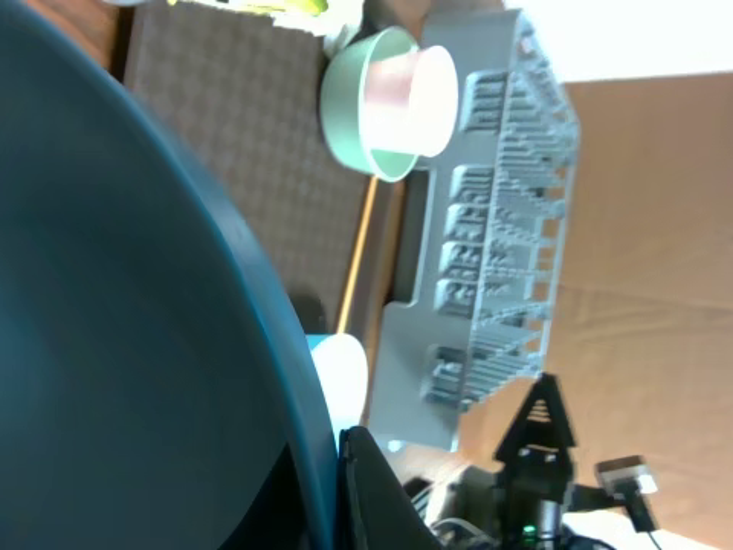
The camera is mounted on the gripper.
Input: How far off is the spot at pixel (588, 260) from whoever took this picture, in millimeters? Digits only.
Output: 1010
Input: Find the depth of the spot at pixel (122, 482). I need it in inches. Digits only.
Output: 4.8
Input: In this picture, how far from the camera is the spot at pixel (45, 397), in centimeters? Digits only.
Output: 12.8
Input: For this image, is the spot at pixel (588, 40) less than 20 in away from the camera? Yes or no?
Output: no
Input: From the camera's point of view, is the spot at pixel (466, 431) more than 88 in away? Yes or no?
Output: no
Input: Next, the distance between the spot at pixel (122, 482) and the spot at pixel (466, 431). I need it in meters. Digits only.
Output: 0.879
